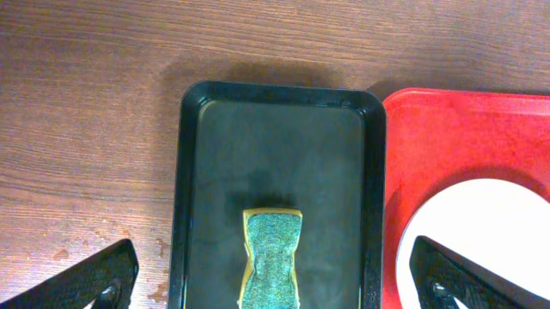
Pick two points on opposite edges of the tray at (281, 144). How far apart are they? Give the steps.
Real span ≈ 19.0 cm
Edges: (175, 194), (382, 199)
Span in pixels = √((382 - 175)² + (199 - 194)²) = 207 px
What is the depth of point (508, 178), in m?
0.30
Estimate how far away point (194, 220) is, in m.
0.28
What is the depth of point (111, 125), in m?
0.28
